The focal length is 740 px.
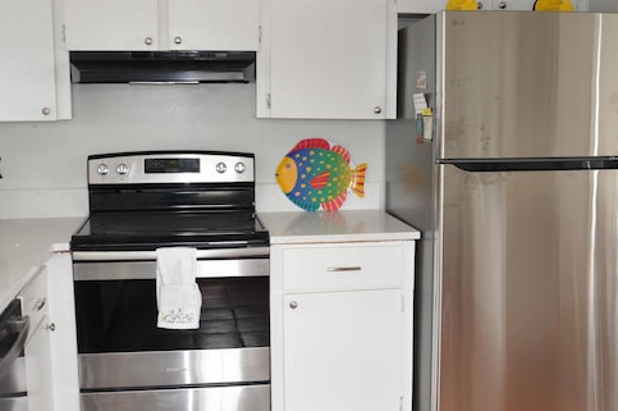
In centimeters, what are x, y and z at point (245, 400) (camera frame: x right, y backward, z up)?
(-25, -288, -76)

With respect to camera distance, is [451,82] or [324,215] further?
[324,215]

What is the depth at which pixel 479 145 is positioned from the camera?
8.83 ft

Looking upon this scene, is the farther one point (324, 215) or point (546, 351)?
point (324, 215)

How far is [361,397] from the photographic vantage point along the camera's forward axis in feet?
9.75

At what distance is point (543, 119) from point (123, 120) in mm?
1790

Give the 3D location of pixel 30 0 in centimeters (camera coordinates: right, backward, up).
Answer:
(-109, -286, 80)

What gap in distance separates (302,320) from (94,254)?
84 centimetres

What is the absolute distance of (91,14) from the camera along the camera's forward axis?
2.90 meters

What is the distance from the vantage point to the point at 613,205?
2803mm

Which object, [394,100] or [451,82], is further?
[394,100]

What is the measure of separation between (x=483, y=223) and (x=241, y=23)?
1.25 metres

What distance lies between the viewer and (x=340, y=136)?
3.48 m

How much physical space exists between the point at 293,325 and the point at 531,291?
36.1 inches

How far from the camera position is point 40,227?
3.02 meters

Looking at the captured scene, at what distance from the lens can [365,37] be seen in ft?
10.1

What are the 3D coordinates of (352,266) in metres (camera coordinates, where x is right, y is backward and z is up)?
(0.17, -2.89, -0.24)

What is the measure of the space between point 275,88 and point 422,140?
0.66 metres

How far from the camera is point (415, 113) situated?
2.93m

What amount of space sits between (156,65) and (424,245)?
1306 millimetres

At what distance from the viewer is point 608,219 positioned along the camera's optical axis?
9.21 feet
